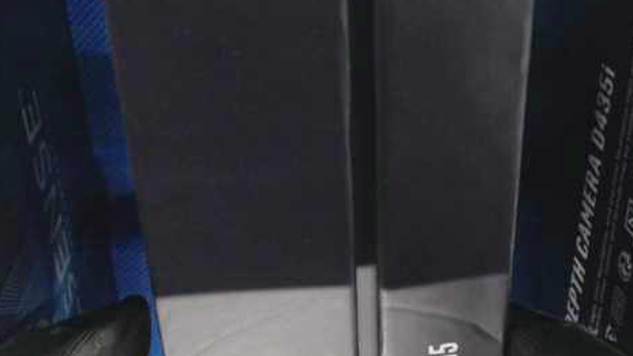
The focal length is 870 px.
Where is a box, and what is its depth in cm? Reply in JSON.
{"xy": [454, 21], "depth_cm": 11.0}
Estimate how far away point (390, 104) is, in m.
0.116
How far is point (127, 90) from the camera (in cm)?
11.4
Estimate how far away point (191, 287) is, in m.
0.130
